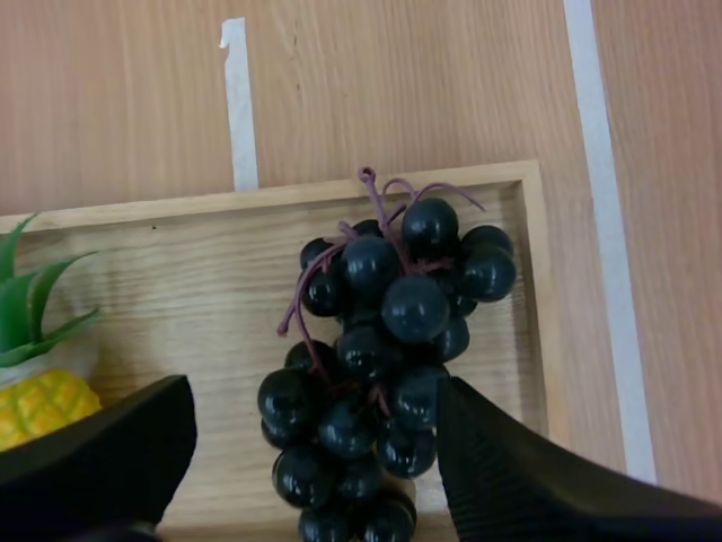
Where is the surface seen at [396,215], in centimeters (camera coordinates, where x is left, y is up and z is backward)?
(-1.3, 2.4, -17.2)

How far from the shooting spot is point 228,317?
20.2 centimetres

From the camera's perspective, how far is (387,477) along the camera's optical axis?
184 mm

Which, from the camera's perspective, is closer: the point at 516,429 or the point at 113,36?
the point at 516,429

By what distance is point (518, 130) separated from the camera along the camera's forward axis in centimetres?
20.1

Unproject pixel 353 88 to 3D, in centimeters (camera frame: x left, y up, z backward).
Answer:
(0.5, 9.0, -20.9)

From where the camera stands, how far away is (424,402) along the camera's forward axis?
138mm

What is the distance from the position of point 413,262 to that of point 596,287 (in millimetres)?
95

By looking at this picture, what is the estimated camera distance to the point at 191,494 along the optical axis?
7.93 inches

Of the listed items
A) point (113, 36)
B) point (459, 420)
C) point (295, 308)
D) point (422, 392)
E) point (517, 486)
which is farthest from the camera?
point (113, 36)

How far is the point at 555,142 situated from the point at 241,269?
0.155 meters

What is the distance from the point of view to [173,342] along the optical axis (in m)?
0.205

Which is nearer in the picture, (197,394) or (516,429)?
(516,429)

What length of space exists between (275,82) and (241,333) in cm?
12.2

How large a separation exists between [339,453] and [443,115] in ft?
0.504

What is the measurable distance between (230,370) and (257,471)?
47 mm

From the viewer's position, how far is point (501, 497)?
73 mm

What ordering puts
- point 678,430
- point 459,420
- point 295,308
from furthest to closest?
1. point 678,430
2. point 295,308
3. point 459,420

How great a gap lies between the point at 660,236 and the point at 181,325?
22.2cm

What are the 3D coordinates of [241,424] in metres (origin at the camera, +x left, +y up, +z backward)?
(0.056, -0.068, -0.200)

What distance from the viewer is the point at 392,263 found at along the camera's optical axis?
5.94 inches

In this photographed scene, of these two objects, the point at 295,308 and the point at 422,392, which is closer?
the point at 422,392

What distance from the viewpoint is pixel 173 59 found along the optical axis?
218 millimetres
